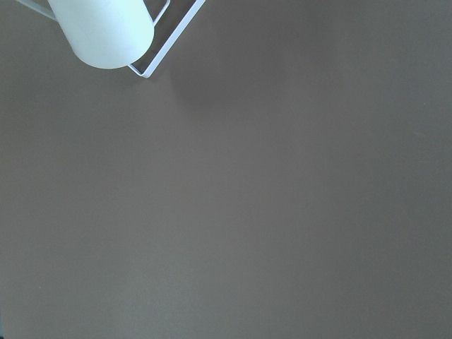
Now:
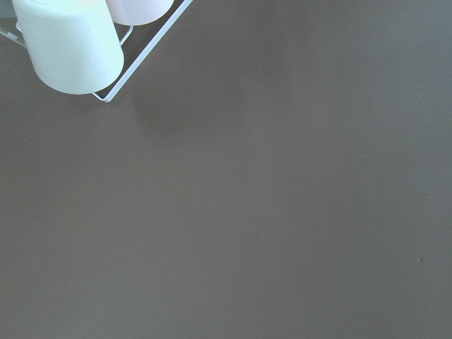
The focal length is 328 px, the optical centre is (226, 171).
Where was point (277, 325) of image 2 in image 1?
[287, 326]
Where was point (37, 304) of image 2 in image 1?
[75, 273]
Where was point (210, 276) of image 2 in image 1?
[225, 268]
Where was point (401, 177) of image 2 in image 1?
[436, 187]
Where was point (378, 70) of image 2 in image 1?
[417, 69]
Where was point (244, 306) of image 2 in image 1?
[255, 301]
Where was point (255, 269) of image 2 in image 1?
[268, 267]
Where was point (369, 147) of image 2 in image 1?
[400, 151]
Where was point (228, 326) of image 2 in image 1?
[238, 319]
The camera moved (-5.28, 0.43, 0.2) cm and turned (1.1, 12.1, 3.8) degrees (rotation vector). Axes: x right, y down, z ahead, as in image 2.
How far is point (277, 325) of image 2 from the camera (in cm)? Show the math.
Match in image 1: (287, 326)
Lens distortion: small
With the camera's turn undone = (287, 326) rotated by (-1.1, -12.1, -3.8) degrees = (228, 329)
Disparity in x = 228 − 277 = -49 px
Pixels from centre = 228 − 226 = 2 px
Depth = (focal length × move right − pixels from centre × move ahead) ÷ disparity = (328 × (-5.28) − 2 × 0.2) ÷ (-49) = (-1731.84 − 0.4) ÷ (-49) = -1732.24 ÷ (-49) = 35.4 cm
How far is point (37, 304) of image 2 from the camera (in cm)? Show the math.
Match in image 1: (75, 273)
Lens distortion: small
With the camera's turn undone = (75, 273) rotated by (-1.1, -12.1, -3.8) degrees = (-12, 308)
Disparity in x = -12 − 37 = -49 px
Pixels from centre = -12 − 226 = -238 px
Depth = (focal length × move right − pixels from centre × move ahead) ÷ disparity = (328 × (-5.28) − (-238) × 0.2) ÷ (-49) = (-1731.84 − (-47.6)) ÷ (-49) = -1684.24 ÷ (-49) = 34.4 cm
